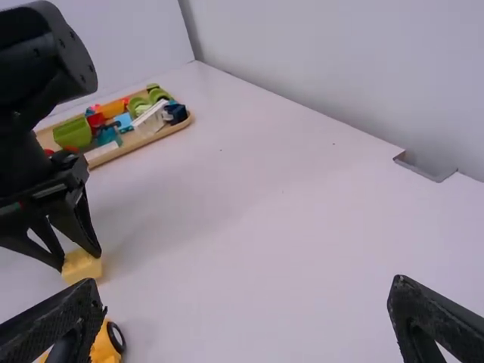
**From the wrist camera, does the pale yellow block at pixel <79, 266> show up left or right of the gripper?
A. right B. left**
B

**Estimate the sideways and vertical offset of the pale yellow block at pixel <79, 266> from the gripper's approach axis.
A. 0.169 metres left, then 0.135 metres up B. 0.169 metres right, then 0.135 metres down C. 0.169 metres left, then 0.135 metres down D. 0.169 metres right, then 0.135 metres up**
C

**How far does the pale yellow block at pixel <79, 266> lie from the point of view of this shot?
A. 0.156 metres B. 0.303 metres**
B

